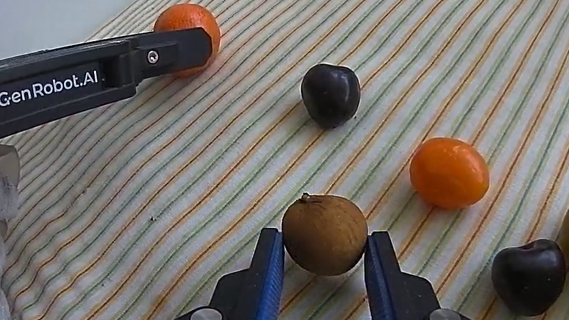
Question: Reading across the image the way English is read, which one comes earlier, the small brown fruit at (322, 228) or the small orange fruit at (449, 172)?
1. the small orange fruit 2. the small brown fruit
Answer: 2

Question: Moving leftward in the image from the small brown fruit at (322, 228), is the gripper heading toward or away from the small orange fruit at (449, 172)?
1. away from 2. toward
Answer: 1

